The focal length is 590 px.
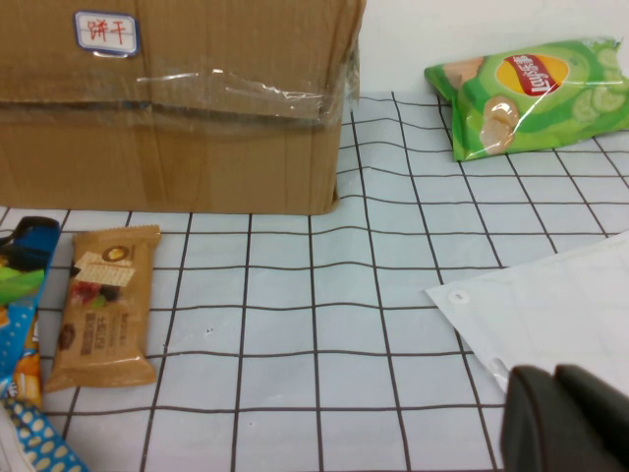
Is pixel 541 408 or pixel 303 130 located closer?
pixel 541 408

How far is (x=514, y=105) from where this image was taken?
1.836ft

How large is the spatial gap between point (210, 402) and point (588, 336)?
0.872ft

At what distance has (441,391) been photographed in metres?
0.385

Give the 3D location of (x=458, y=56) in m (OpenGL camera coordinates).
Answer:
(0.156, 0.206, -0.641)

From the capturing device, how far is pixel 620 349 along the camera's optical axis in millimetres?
418

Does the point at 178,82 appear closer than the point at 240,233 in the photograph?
Yes

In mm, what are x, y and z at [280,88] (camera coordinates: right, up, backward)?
(-22, 111, -413)

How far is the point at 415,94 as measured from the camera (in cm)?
65.9

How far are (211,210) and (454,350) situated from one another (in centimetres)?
22.6

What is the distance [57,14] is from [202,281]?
0.655ft

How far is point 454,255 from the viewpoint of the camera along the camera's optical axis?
0.480 m

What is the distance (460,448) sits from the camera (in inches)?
14.06

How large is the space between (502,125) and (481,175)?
0.051m

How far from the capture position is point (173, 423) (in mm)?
358

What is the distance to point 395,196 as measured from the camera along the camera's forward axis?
0.530m

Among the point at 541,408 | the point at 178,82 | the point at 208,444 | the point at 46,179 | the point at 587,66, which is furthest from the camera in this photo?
the point at 587,66

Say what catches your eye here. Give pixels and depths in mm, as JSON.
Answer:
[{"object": "brown bar", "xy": [103, 306], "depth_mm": 403}, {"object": "white sheet", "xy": [560, 306], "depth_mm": 445}]
